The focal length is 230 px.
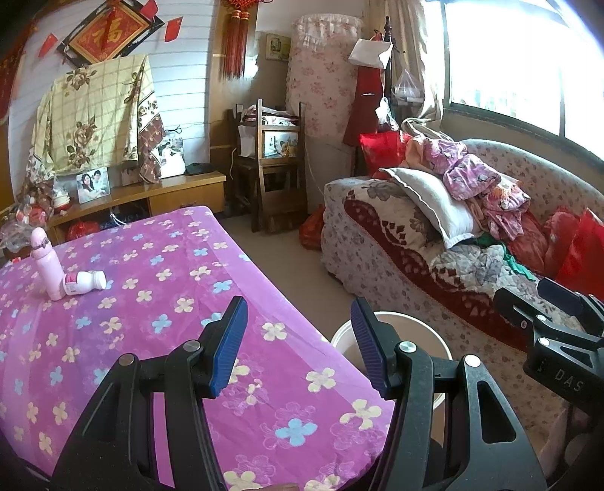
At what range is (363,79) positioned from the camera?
124.7cm

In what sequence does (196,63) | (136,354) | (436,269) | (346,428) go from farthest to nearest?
(196,63) → (436,269) → (136,354) → (346,428)

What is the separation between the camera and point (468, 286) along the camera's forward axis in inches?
21.38

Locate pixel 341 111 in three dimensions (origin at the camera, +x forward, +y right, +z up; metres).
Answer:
(1.505, 0.311, 1.002)

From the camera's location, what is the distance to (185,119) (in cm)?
138.5

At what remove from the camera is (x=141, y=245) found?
21.15 inches

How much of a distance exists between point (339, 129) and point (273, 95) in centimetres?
67.8

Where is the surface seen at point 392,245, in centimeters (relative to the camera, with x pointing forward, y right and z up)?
(75.5, 31.8, 0.4)

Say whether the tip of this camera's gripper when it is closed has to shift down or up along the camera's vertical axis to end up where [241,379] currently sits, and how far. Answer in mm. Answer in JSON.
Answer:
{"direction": "down", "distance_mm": 135}

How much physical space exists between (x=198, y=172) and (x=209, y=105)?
53.9 centimetres

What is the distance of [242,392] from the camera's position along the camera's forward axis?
0.24 metres

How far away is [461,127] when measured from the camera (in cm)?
110.2

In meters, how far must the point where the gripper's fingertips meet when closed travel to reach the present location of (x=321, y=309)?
0.92

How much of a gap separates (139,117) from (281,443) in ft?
5.36

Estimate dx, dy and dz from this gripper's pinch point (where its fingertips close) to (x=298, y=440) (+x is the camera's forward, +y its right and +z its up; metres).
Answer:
(0.059, 0.000, -0.177)

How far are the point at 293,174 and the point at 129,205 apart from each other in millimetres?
1196

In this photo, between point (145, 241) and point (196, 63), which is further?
point (196, 63)

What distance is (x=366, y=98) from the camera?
49.34 inches

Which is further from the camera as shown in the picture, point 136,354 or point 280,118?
point 280,118

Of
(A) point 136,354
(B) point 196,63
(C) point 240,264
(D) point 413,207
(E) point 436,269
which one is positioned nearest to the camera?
(A) point 136,354

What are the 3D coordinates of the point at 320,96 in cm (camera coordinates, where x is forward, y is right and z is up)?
(146.9, 16.0, 111.9)

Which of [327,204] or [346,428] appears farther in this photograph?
[327,204]

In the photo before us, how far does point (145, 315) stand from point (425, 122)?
169.9 centimetres

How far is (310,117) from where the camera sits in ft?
5.08

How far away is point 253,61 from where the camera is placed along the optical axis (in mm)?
1447

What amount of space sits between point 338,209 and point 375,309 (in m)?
0.47

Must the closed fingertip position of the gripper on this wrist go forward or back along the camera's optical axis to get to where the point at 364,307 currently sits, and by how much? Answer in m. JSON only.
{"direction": "back", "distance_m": 0.025}
